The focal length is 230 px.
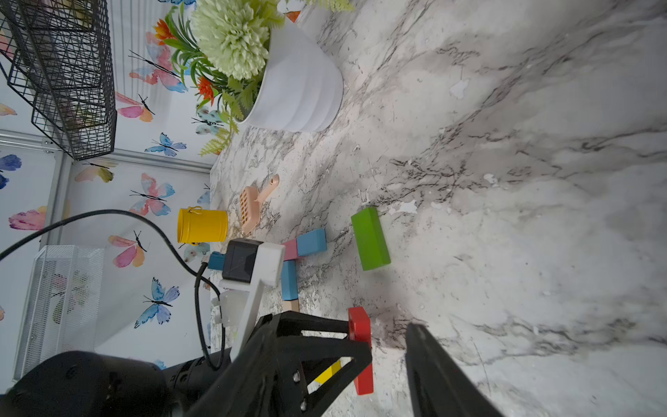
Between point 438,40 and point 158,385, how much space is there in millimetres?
343

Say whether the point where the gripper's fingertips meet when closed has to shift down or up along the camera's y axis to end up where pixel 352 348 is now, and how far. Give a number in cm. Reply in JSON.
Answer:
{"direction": "down", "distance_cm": 4.8}

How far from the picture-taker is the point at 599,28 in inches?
5.60

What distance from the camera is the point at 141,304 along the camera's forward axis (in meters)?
0.737

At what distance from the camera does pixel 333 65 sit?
1.012ft

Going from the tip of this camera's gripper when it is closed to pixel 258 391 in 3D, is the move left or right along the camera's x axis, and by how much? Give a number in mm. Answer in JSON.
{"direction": "left", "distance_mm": 28}

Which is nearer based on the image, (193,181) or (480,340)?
(480,340)

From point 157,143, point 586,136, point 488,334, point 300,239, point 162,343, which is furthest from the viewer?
point 157,143

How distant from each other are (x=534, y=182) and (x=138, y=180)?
41.90 inches

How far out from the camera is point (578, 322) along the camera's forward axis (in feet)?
0.465

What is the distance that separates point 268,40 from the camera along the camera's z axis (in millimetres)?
221

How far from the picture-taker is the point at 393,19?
0.866 ft

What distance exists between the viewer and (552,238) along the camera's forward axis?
153mm

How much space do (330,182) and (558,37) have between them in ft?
0.807

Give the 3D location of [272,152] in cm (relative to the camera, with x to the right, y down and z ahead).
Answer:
(-12.9, -10.6, 48.7)

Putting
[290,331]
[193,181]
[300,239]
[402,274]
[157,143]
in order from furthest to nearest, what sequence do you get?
1. [193,181]
2. [157,143]
3. [300,239]
4. [402,274]
5. [290,331]

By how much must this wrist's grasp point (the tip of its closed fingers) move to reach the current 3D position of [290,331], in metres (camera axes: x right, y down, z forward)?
(-0.039, 0.052, 0.111)

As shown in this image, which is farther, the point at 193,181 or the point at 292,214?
the point at 193,181

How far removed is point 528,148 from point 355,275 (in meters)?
0.203

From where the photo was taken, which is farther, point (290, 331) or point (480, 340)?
point (290, 331)

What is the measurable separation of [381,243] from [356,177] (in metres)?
0.086

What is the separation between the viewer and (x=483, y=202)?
184 millimetres

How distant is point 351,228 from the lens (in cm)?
29.6

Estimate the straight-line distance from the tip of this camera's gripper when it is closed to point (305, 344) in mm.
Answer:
79

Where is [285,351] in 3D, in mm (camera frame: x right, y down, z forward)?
(-33, 89, 155)

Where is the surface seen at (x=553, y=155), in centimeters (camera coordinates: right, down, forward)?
(14.5, -3.2, 15.5)

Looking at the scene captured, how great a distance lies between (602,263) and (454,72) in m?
0.167
